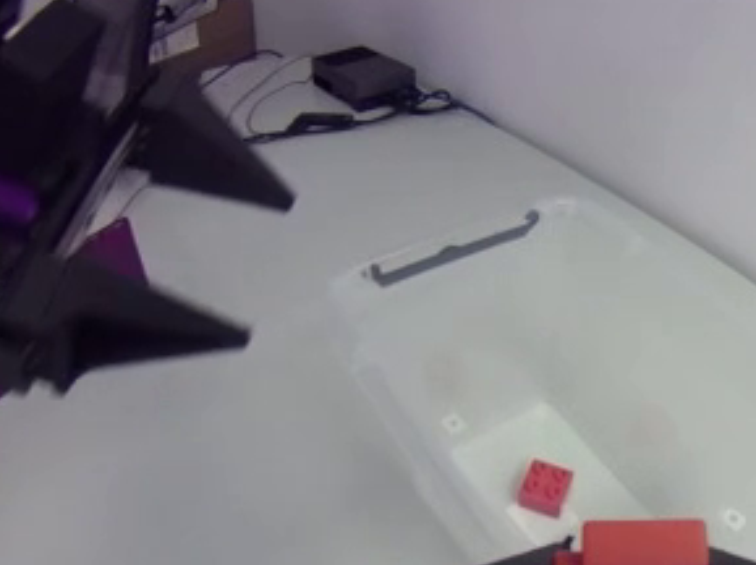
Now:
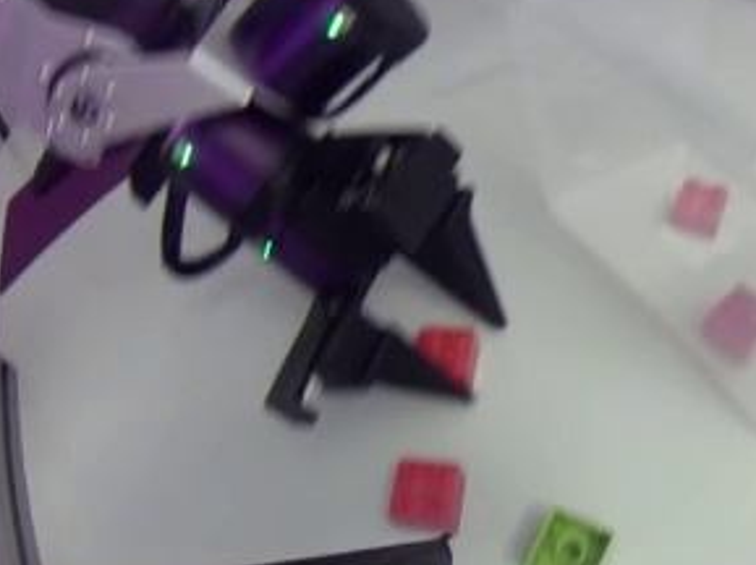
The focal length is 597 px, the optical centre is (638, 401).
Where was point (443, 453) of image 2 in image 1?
out of view
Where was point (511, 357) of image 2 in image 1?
out of view
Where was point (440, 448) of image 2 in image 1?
out of view
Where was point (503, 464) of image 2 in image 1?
out of view
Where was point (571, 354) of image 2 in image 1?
out of view
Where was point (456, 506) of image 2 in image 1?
out of view
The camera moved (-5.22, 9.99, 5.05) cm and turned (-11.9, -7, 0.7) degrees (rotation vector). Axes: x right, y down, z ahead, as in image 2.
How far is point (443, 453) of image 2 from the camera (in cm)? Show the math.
Same point in image 1: out of view, so can't triangulate
Estimated depth ≈ 30.1 cm
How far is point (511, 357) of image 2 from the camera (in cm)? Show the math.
Same point in image 1: out of view, so can't triangulate
Estimated depth ≈ 33.2 cm
